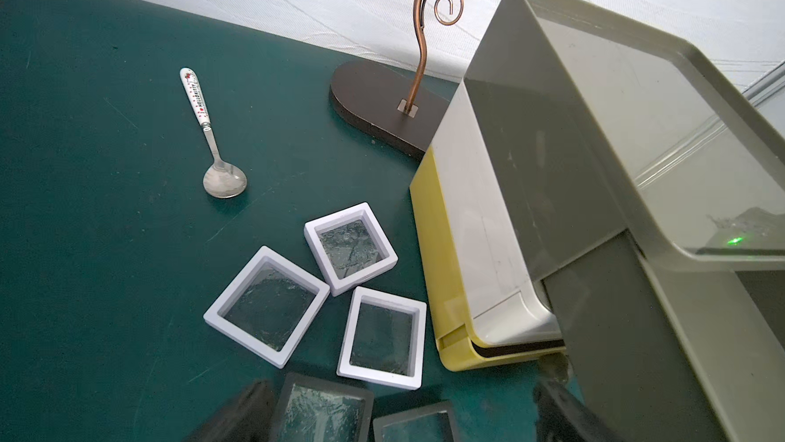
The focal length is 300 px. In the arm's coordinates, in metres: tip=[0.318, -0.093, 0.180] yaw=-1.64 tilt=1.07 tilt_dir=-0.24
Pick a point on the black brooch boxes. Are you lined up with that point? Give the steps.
Black brooch boxes: pixel (317, 434)
Where the gripper would land if lowered vertically: (340, 421)
Error right in the picture ≈ -0.016 m
Error up in the picture ≈ -0.007 m
Picture right, in the arm's axes = (cos(yaw), sin(yaw)) = (cos(-1.64), sin(-1.64)) = (-0.069, -0.998)
Picture up, in the arm's axes = (-sin(yaw), cos(yaw)) = (0.998, -0.069)
Move = error right × picture right + error up × picture up = -0.016 × (-0.069, -0.998) + (-0.007) × (0.998, -0.069) = (-0.006, 0.016) m
Target = tip + move = (0.318, -0.093) + (-0.006, 0.016) = (0.312, -0.077) m
Distance to move = √((-0.006)² + 0.016²) = 0.017 m
Lined up (within 0.02 m)? 0.017 < 0.02, so yes
